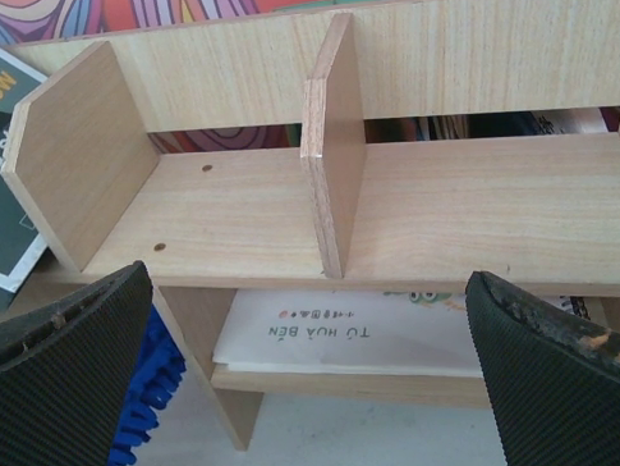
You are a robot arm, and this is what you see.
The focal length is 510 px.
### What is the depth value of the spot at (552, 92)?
Maybe 337 mm.

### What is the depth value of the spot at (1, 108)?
Maybe 362 mm.

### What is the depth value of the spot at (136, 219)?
Maybe 386 mm.

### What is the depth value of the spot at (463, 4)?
Maybe 309 mm.

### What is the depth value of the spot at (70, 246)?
Maybe 342 mm.

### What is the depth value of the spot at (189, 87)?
Maybe 390 mm.

